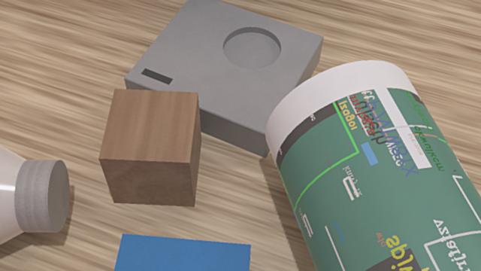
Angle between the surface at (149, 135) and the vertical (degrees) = 90
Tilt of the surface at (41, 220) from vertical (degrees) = 18
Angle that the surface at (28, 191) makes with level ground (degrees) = 24
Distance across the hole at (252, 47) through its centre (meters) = 0.03
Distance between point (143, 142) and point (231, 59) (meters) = 0.08
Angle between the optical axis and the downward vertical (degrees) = 36
